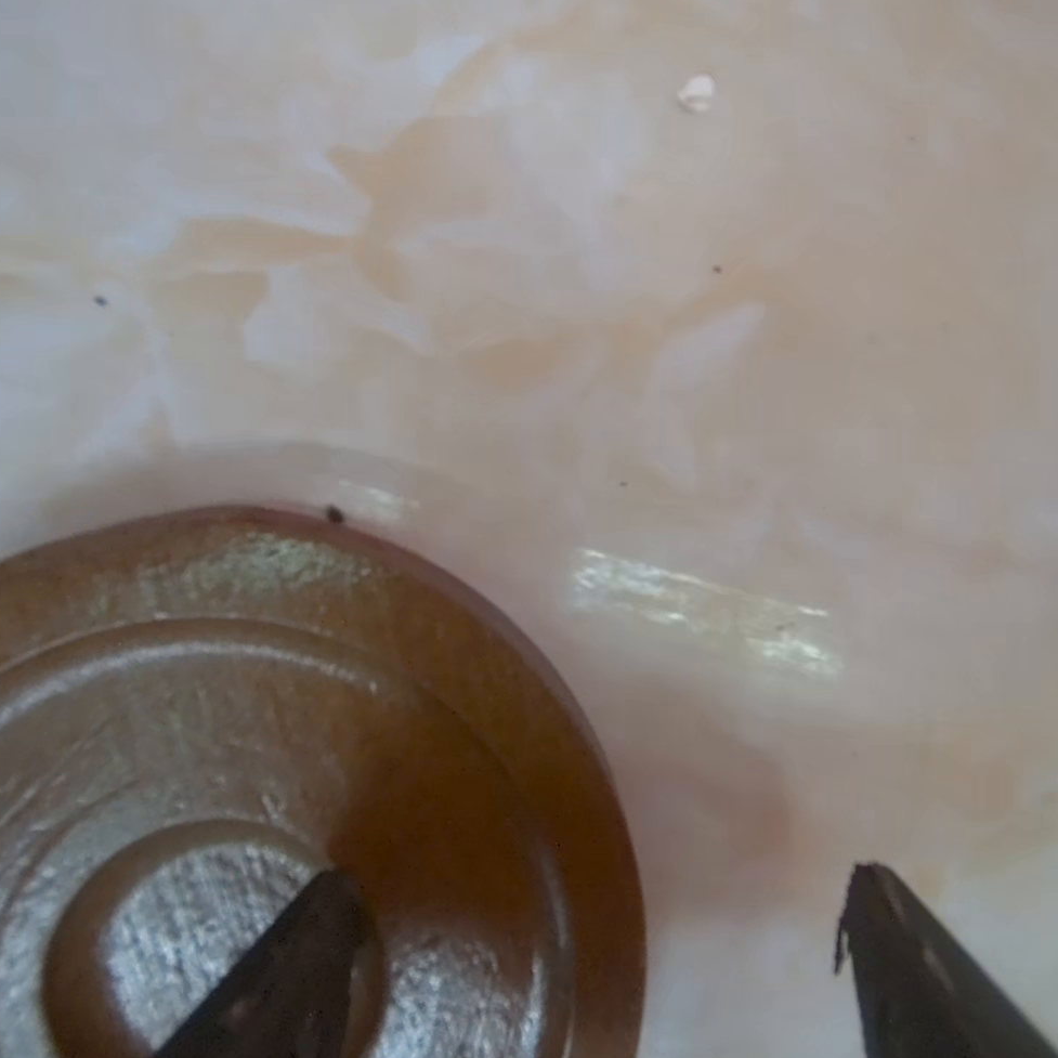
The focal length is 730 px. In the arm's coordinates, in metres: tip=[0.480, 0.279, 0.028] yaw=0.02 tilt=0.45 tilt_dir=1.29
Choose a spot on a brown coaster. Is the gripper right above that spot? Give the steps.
Brown coaster: at (196, 706)
Where the gripper would land: (587, 886)
Offset right in the picture: about -0.053 m
Offset up in the picture: about 0.025 m
Picture right, in the arm's axes = (cos(yaw), sin(yaw)) = (cos(0.02), sin(0.02)) = (1.000, 0.020)
Picture up, in the arm's axes = (-sin(yaw), cos(yaw)) = (-0.020, 1.000)
Move = offset right * picture right + offset up * picture up = -0.053 * (1.000, 0.020) + 0.025 * (-0.020, 1.000) = (-0.053, 0.024) m
Goal = tip + move = (0.480, 0.279) + (-0.053, 0.024) = (0.427, 0.303) m
Length of the move = sqrt((-0.053)^2 + 0.024^2) = 0.058 m
Lined up (within 0.02 m)? 0.058 >= 0.02, so no
